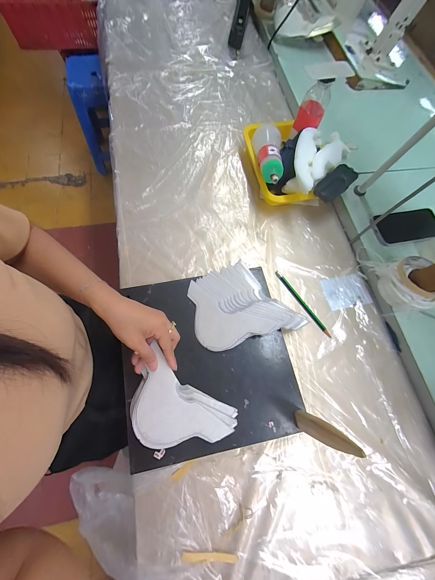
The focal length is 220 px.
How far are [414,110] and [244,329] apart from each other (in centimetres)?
96.9

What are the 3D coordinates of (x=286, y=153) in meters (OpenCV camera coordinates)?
(0.164, -0.327, 0.516)

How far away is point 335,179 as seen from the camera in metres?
0.513

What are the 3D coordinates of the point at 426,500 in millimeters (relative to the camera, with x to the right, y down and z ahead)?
(334, 338, 365)

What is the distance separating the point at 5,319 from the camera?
0.197 metres

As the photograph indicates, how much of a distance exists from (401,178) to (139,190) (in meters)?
0.661

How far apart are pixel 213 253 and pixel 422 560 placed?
0.598 m

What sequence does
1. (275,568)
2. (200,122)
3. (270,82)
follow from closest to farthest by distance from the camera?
(275,568) < (200,122) < (270,82)

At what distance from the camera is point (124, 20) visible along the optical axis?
2.214 ft

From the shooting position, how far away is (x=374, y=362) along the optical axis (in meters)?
0.433

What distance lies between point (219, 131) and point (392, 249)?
0.529 metres

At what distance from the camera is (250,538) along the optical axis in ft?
1.102

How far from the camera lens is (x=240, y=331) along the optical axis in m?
0.389

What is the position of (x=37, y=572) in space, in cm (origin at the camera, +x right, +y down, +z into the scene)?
(-19.0, 29.8, 22.6)

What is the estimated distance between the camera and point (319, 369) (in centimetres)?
42.5

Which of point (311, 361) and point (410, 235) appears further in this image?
point (410, 235)

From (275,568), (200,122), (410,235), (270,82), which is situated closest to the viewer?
(275,568)

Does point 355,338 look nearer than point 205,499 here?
No

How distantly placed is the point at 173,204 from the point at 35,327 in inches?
15.25

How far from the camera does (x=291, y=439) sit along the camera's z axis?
0.383 metres

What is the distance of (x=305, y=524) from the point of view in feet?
1.147

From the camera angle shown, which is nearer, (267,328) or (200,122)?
(267,328)

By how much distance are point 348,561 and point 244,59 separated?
1.211 metres
